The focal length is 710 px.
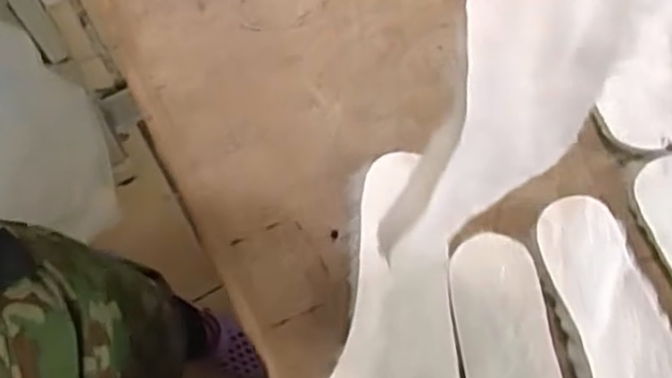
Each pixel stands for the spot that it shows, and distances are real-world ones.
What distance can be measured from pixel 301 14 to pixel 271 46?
0.036 m

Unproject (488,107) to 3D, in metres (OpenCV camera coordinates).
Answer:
(0.065, -0.035, 0.298)

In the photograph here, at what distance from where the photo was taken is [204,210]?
53.9 centimetres

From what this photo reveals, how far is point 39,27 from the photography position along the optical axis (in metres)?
1.216

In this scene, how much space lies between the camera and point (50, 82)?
1158 mm

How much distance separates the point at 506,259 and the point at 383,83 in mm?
170

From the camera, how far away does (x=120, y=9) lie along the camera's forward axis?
0.580m

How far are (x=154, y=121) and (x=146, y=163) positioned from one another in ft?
2.440

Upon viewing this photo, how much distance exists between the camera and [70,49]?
1.337 m

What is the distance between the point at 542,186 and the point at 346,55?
0.188 metres

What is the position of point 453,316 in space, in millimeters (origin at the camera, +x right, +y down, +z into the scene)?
(84, 90, 503)

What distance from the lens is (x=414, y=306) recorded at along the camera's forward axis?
502 millimetres

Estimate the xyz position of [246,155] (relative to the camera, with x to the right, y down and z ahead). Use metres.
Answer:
(-0.067, -0.026, 0.547)

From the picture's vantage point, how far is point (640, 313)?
0.515 m

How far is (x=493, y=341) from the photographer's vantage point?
0.500 meters

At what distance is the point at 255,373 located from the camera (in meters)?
1.141

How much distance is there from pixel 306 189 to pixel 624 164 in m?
0.256

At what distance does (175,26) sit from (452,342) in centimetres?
32.6
